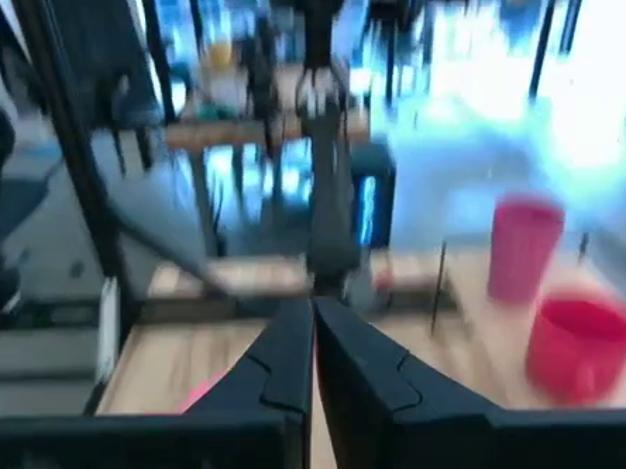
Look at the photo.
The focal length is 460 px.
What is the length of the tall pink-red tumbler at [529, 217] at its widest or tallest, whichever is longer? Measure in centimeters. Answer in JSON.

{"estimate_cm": 13.5}

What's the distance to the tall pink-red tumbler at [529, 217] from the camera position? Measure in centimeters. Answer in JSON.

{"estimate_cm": 55.3}

